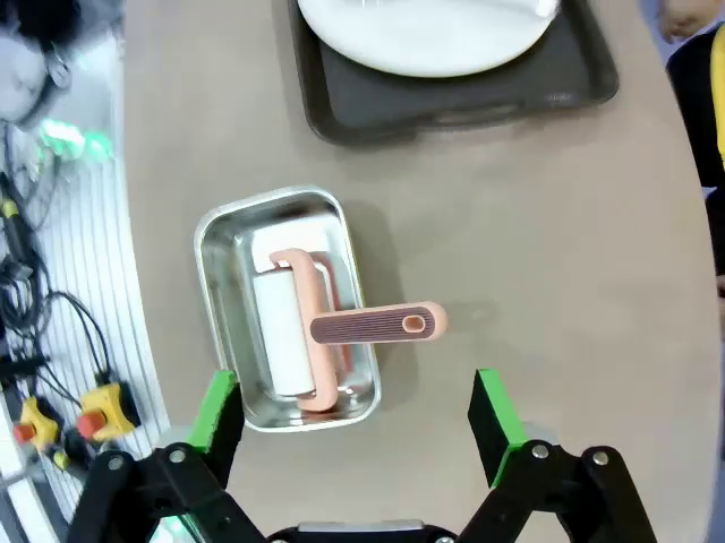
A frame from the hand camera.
Distance of the steel pan @ [252, 360] from the lens? Round it. 36 cm.
Distance of the pink roller @ [373, 324] from the lens? Round it. 27 cm.
Distance of the surface at [237, 163] from the lens? Round it. 37 cm.
Distance of the surface at [219, 68] from the lens? Round it. 37 cm.
Distance of the surface at [607, 127] from the lens? Round it. 32 cm.
